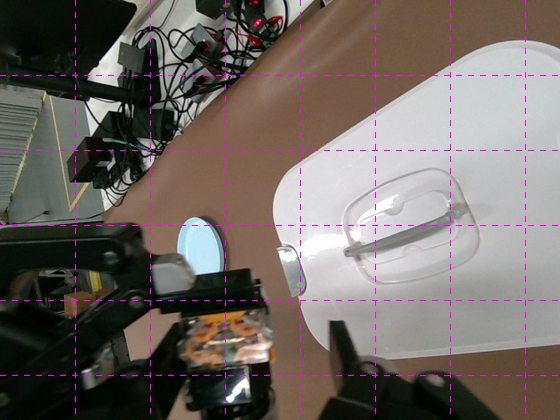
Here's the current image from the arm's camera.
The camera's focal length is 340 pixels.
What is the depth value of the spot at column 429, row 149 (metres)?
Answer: 0.303
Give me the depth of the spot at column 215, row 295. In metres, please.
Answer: 0.143
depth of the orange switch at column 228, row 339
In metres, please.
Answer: 0.139
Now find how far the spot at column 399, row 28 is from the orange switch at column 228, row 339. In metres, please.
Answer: 0.490
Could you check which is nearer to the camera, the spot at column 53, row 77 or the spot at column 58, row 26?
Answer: spot at column 58, row 26
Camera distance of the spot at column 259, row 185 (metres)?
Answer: 0.677
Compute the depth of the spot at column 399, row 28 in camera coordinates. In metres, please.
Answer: 0.471
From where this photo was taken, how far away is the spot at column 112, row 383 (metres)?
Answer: 0.107
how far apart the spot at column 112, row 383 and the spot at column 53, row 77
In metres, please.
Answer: 1.005
